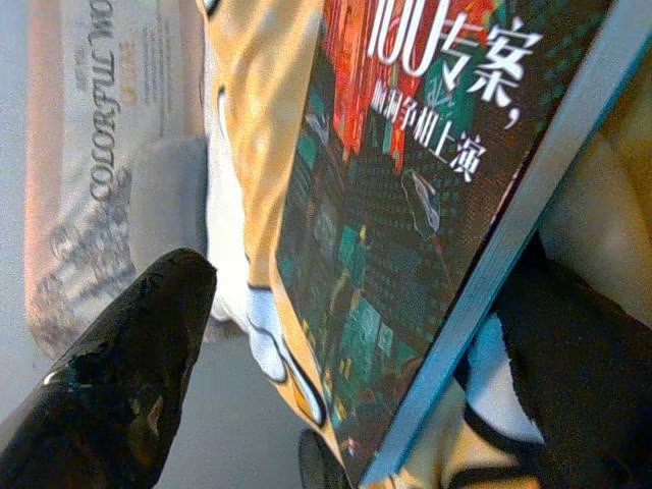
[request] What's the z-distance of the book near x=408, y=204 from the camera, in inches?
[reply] Approximately 3.8 in
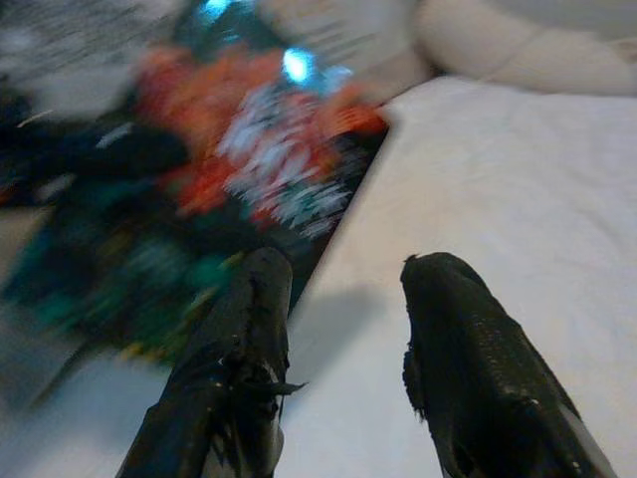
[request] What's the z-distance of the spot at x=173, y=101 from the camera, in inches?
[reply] Approximately 8.8 in
